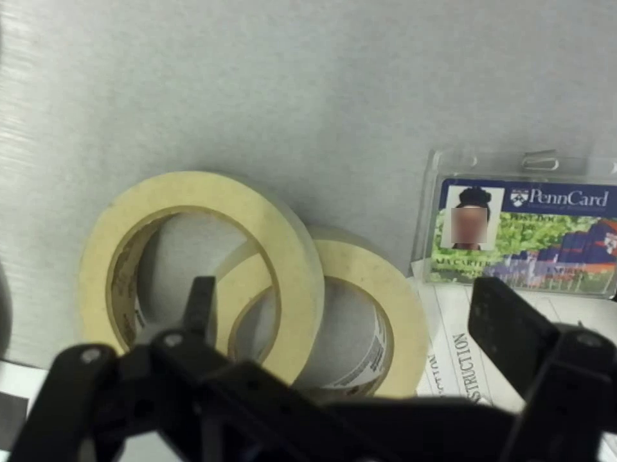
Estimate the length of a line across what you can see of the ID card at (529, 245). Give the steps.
Actual span ≈ 5.3 cm
Edges: (526, 288), (535, 182)
Span in the image = √((535 - 526)² + (288 - 182)²) = 106 px
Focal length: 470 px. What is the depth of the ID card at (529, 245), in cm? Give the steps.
Distance = focal length · actual span / span in the image = 470 · 5.3 / 106 = 23.5 cm
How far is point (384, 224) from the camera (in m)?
0.238
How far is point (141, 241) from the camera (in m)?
0.227
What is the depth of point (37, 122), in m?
0.224
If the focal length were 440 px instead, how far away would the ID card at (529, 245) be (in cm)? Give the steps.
Distance = focal length · actual span / span in the image = 440 · 5.3 / 106 = 22.0 cm
